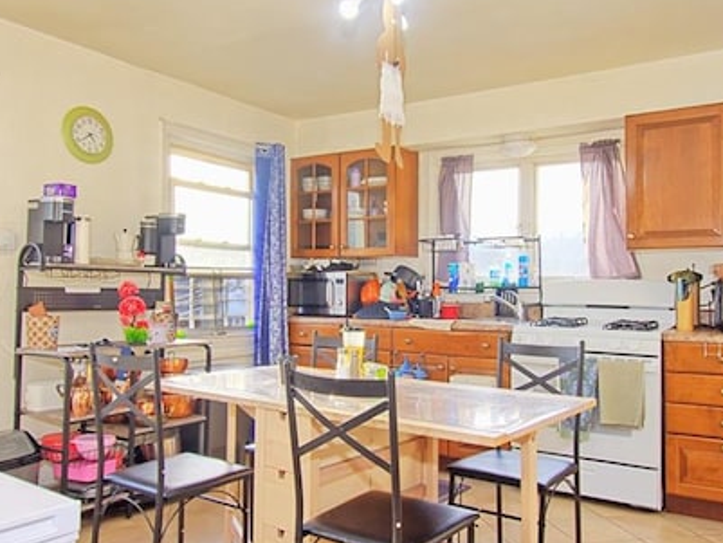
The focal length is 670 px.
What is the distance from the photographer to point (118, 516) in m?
3.27

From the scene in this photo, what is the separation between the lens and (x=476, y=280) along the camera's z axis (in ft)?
15.5

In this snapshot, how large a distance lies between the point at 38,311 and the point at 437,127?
2.87 meters

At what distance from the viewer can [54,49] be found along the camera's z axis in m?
3.62

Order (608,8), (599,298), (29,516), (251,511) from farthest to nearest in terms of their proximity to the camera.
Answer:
(599,298) > (608,8) > (251,511) > (29,516)

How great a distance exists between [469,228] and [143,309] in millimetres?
2444

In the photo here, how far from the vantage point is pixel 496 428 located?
1.89 m

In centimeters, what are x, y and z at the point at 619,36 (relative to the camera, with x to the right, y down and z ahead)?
(136, -124, 358)

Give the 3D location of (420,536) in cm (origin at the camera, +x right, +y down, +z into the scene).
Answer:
(17, 74, 187)

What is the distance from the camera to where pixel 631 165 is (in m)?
3.90

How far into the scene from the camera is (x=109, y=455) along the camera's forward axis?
10.7ft

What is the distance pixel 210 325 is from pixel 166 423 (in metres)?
1.29

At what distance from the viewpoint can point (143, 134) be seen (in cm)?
412

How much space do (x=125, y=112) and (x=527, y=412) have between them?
120 inches

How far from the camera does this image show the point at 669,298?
13.2 feet

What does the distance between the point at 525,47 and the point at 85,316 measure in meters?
2.88

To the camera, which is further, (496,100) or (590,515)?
(496,100)

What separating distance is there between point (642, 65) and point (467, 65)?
1026 millimetres

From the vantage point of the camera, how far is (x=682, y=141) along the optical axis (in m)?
3.75

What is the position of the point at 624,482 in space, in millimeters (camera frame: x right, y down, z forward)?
(1366, 1096, 3490)

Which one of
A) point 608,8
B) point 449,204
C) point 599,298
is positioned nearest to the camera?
point 608,8

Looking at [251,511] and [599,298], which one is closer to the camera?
[251,511]

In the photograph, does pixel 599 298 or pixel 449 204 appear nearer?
pixel 599 298
